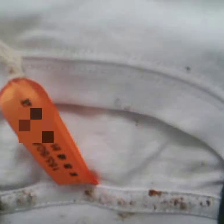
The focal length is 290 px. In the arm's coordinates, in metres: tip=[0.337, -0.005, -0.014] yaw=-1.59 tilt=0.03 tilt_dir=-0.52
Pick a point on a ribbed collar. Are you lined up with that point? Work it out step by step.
Ribbed collar: at (112, 205)
Spot straight below the gripper: (109, 195)
Gap right in the picture ≈ 0.001 m
Gap up in the picture ≈ -0.005 m
Picture right, in the arm's axes = (cos(yaw), sin(yaw)) = (cos(-1.59), sin(-1.59)) = (-0.019, -1.000)
Picture up, in the arm's axes = (-sin(yaw), cos(yaw)) = (1.000, -0.019)
Move = gap right × picture right + gap up × picture up = 0.001 × (-0.019, -1.000) + (-0.005) × (1.000, -0.019) = (-0.005, -0.001) m
Target = tip + move = (0.337, -0.005) + (-0.005, -0.001) = (0.332, -0.006) m
Length of the move = √((-0.005)² + (-0.001)²) = 0.005 m
Lined up (within 0.02 m)? 0.005 < 0.02, so yes
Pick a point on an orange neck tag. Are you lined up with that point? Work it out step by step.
Orange neck tag: at (46, 134)
Spot straight below the gripper: (109, 195)
Gap right in the picture ≈ -0.024 m
Gap up in the picture ≈ 0.033 m
Picture right, in the arm's axes = (cos(yaw), sin(yaw)) = (cos(-1.59), sin(-1.59)) = (-0.019, -1.000)
Picture up, in the arm's axes = (-sin(yaw), cos(yaw)) = (1.000, -0.019)
Move = gap right × picture right + gap up × picture up = -0.024 × (-0.019, -1.000) + 0.033 × (1.000, -0.019) = (0.033, 0.023) m
Target = tip + move = (0.337, -0.005) + (0.033, 0.023) = (0.370, 0.018) m
Length of the move = √(0.033² + 0.023²) = 0.040 m
Lined up (within 0.02 m)? 0.040 ≥ 0.02, so no
